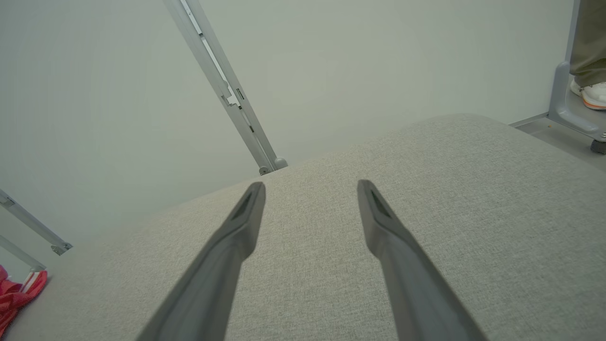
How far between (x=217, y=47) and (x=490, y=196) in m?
0.690

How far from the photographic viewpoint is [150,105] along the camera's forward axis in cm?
69.7

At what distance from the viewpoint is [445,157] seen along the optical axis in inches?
13.03

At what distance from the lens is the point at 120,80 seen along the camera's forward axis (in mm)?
655

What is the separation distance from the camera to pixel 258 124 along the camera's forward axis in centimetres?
75.4

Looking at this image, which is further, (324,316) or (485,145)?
(485,145)

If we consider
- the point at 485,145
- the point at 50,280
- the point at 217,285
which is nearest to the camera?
the point at 217,285

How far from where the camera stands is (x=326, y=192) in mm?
354

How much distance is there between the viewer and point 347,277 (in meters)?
0.235

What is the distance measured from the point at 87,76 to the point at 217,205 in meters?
0.596

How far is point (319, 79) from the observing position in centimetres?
68.8

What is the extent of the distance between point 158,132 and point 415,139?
0.741 m

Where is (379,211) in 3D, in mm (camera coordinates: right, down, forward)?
(30, 16, 90)

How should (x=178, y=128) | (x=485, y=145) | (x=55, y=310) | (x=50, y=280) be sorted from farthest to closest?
(x=178, y=128) > (x=50, y=280) > (x=55, y=310) > (x=485, y=145)

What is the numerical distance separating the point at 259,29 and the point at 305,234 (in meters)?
0.570

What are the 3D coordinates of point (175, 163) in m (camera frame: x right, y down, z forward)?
(-0.437, -0.023, 0.801)

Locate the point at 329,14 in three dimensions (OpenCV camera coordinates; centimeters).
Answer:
(7.2, -40.7, 60.4)

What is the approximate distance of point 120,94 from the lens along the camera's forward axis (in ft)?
2.216

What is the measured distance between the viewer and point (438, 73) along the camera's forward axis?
0.686 m

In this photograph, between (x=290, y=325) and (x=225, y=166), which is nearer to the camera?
(x=290, y=325)

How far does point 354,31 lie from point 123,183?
3.020ft

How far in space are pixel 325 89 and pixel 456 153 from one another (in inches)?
18.01

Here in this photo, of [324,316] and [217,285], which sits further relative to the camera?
[324,316]
